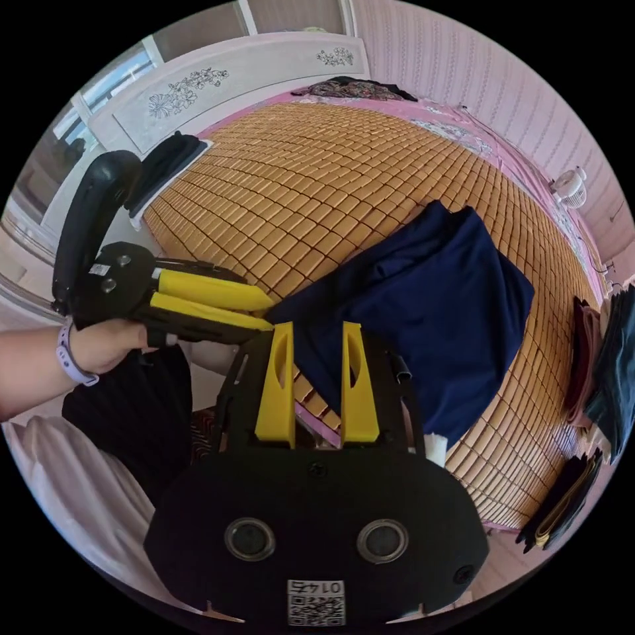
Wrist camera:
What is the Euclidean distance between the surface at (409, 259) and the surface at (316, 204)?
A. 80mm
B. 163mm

B

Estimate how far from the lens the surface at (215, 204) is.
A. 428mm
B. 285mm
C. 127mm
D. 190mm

B

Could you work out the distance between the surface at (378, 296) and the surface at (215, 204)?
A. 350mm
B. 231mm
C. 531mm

A

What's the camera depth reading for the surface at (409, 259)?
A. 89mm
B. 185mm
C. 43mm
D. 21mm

B

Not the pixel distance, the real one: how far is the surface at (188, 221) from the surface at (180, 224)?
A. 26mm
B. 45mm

A

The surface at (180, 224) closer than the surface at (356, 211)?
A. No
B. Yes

A

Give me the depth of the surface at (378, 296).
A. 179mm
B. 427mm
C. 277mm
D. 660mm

A

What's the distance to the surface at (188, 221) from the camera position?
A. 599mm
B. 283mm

B

